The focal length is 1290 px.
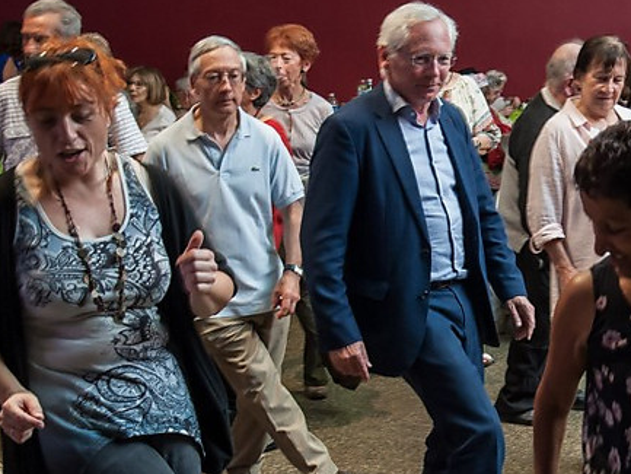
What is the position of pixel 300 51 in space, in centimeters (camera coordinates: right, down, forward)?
(-6, -90, 642)

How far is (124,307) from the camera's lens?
2.61m

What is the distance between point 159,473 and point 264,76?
3.26m

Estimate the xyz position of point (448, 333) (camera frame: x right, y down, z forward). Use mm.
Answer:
(360, 261, 3488)

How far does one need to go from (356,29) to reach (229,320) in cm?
1056

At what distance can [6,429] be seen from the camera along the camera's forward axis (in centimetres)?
249

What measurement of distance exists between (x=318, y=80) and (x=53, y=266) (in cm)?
1259

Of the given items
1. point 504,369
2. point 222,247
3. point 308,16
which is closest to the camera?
point 222,247

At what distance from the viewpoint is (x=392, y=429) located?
5586 millimetres

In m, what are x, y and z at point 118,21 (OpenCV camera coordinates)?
(-2.16, -2.38, 14.87)

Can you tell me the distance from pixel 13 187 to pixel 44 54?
263 mm

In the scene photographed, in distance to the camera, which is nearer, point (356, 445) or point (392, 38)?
point (392, 38)

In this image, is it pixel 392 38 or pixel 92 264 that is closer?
pixel 92 264

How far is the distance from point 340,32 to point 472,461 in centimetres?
1166

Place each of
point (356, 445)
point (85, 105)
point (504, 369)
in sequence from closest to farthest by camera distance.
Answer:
point (85, 105) < point (356, 445) < point (504, 369)

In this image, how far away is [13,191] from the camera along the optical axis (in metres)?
2.59

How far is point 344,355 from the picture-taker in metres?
3.40

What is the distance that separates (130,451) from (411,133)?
137 centimetres

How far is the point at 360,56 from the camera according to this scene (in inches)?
584

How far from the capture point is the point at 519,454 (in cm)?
512

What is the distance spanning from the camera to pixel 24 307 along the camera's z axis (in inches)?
102

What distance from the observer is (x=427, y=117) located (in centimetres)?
358

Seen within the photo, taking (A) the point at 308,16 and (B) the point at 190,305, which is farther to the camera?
(A) the point at 308,16
